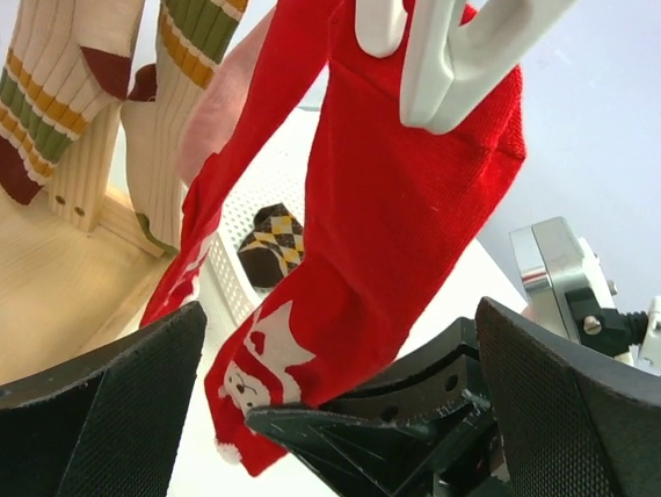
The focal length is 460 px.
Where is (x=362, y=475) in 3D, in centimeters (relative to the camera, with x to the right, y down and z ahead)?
(1.6, 11.0, 21.8)

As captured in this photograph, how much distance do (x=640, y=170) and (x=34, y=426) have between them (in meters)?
0.828

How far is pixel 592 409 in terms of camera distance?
3.12 inches

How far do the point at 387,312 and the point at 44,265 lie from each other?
1.298 ft

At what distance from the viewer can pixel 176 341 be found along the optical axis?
0.127 meters

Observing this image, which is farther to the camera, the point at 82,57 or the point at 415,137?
the point at 82,57

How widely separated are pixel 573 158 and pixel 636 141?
0.094 meters

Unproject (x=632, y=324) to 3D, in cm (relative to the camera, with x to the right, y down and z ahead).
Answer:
(10.1, 2.5, 14.8)

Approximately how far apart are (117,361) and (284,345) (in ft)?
0.364

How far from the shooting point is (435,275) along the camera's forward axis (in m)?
0.141

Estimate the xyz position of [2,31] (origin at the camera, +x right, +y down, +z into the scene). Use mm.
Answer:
(-359, -237, 503)

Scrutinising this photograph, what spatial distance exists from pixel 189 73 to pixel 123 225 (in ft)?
0.771

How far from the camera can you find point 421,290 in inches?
5.75

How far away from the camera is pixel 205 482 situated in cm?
38.2

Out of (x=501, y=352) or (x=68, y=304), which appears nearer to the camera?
(x=501, y=352)

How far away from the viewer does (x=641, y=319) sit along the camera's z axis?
0.146 m

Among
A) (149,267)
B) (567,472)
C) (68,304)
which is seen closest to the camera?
(567,472)

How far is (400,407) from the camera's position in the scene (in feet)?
0.633

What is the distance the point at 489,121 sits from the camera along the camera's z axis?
120 mm

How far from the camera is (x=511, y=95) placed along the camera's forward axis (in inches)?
4.61

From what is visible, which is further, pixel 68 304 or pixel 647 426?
pixel 68 304

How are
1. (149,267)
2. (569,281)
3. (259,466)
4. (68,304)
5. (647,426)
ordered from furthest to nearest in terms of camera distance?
(149,267) > (68,304) > (259,466) > (569,281) > (647,426)

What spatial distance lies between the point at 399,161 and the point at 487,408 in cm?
10.1
